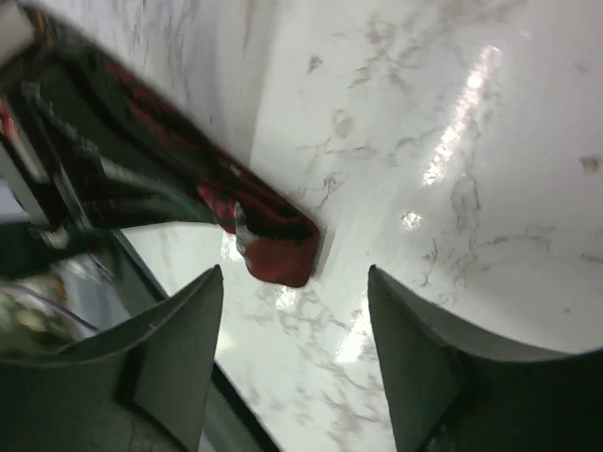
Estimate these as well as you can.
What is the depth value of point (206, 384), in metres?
Approximately 0.122 metres.
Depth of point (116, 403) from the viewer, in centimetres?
That's 6.2 centimetres.
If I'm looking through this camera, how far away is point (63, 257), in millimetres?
Close to 539 millimetres.
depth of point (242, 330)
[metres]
The depth is 0.307 metres.
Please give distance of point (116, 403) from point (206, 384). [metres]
Looks like 0.064 metres.
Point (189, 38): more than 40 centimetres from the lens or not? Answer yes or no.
No.
